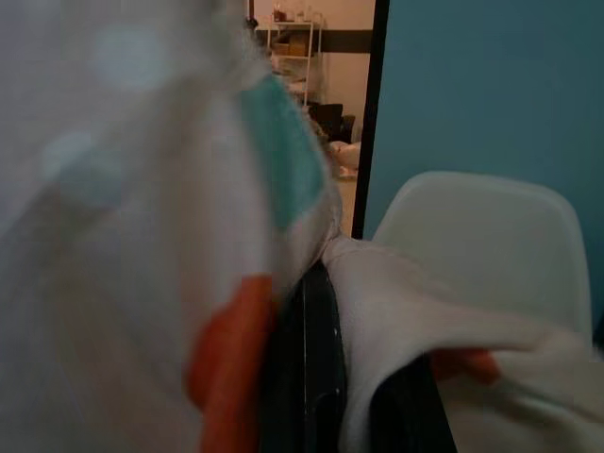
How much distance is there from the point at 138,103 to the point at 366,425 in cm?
7.3

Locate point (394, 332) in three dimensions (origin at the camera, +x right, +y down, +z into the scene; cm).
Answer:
(1.6, 1.9, 6.6)

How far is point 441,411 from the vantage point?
2.43 inches

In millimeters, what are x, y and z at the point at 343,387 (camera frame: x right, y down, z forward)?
(7, 28, 63)

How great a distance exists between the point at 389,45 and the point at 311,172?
2.286ft

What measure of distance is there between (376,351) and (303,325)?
14mm

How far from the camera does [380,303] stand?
71 millimetres

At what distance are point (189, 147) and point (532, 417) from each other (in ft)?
0.283

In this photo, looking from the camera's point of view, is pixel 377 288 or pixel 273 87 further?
pixel 273 87

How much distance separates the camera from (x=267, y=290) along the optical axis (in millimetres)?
73

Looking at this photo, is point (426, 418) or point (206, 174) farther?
point (206, 174)

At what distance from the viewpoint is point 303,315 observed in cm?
7.2

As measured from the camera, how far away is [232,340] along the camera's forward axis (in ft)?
0.219

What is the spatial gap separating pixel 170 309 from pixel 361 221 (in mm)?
737

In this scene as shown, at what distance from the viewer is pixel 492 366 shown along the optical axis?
0.070 metres

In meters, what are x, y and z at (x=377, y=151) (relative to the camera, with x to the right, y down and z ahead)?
(0.144, -0.134, 0.753)

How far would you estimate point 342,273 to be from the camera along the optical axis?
83 millimetres

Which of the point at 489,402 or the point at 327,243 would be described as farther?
the point at 327,243

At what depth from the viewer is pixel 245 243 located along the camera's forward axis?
0.077 m

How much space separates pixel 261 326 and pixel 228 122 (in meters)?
0.044

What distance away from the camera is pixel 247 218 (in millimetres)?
79
